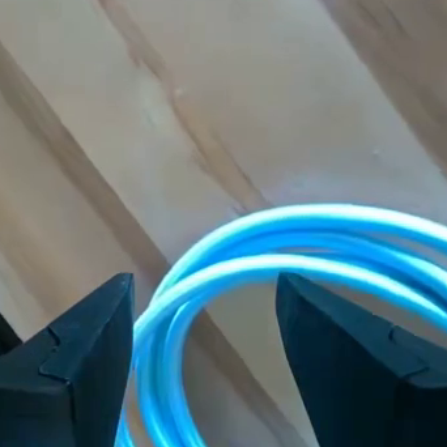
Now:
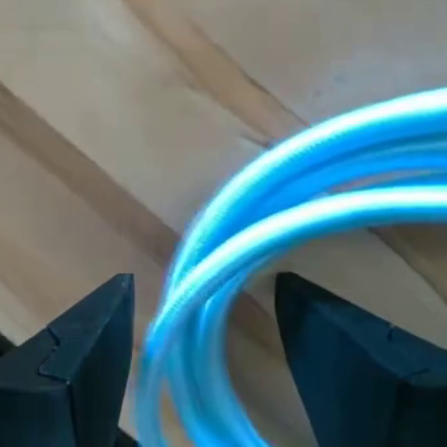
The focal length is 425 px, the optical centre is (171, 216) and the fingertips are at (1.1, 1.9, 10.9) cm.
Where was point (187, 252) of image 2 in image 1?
[171, 273]
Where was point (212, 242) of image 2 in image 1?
[190, 269]
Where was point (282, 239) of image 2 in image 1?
[242, 275]
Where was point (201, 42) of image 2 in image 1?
[216, 144]
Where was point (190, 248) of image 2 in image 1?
[174, 271]
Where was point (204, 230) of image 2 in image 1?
[187, 260]
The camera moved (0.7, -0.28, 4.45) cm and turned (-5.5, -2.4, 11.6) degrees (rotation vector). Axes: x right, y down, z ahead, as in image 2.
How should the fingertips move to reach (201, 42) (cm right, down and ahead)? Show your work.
Match in image 1: (216, 144)
Lens distortion: small
Without the rotation = (216, 144) rotated by (5.5, 2.4, -11.6) degrees = (215, 91)
Disparity in y = 91 - 42 = 49 px
Pixels from centre = 91 - 216 = -125 px
Depth = (focal length × move down - pixels from centre × move ahead) / disparity = (425 × (-0.28) - (-125) × 4.45) / 49 = (-119 - (-556.25)) / 49 = 437.25 / 49 = 8.9 cm
Right of the camera = (x - centre x) × depth / focal length = (201 - 171) × 8.9 / 425 = 0.6 cm
Down from the camera = (y - centre y) × depth / focal length = (42 - 216) × 8.9 / 425 = -3.6 cm
From the fingertips = (right, down, depth) - fingertips = (0.6, -3.6, 8.9) - (1.1, 1.9, 10.9) = (-0.5, -5.5, -2.0) cm
Between the fingers? no
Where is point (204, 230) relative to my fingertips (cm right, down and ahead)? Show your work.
Match in image 1: (187, 260)
Lens distortion: small, but there's too little parallax to triangulate reliably
Depth ≈ 10.9 cm
Right of the camera = (x - centre x) × depth / focal length = (204 - 171) × 10.9 / 425 = 0.8 cm
Down from the camera = (y - centre y) × depth / focal length = (230 - 216) × 10.9 / 425 = 0.4 cm
From the fingertips = (right, down, depth) - fingertips = (0.8, 0.4, 10.9) - (1.1, 1.9, 10.9) = (-0.3, -1.5, 0.0) cm
Between the fingers? maybe
